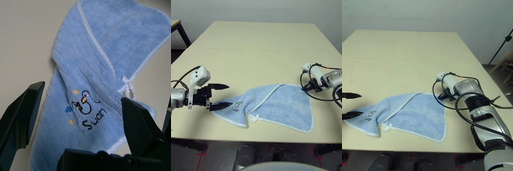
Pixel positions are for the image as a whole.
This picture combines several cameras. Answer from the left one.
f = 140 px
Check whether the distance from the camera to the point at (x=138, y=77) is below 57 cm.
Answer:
Yep
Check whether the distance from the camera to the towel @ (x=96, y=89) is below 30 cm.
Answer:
Yep
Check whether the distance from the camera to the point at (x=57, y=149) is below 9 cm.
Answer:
Nope
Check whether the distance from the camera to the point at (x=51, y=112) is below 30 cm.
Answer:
Yep
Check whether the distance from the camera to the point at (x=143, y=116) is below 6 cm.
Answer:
Nope
